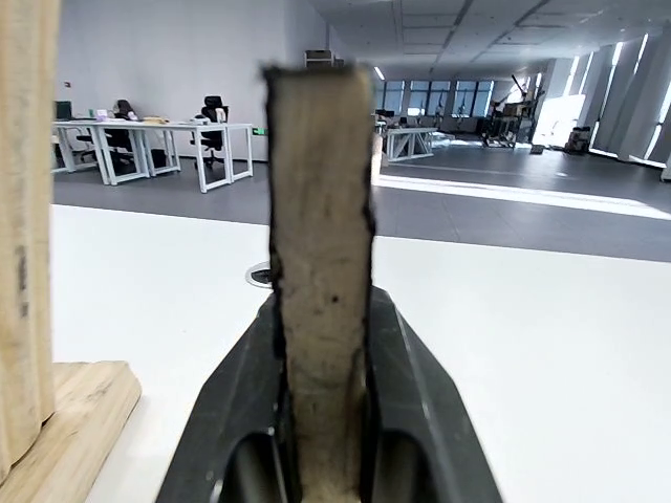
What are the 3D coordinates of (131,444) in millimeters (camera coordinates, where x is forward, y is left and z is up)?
(147, 92, -80)

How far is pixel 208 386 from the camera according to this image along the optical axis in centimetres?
6.4

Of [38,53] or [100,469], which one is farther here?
[100,469]

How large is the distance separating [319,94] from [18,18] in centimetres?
9.1

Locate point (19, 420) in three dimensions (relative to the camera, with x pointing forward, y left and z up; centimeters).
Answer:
(10.8, 10.8, -5.1)

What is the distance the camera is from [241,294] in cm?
26.5

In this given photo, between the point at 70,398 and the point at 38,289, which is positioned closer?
the point at 38,289

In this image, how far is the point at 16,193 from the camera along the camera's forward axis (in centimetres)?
9.2

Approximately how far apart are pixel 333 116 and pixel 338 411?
0.051m

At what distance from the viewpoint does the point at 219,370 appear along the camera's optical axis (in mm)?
67

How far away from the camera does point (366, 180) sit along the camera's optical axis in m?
0.049

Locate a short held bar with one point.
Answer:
(320, 263)

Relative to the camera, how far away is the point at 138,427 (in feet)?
0.507

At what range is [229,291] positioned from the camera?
268mm

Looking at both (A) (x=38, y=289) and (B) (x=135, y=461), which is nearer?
(A) (x=38, y=289)

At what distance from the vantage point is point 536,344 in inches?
8.53

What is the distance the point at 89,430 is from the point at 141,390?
0.036 metres

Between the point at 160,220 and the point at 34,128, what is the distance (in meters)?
0.356
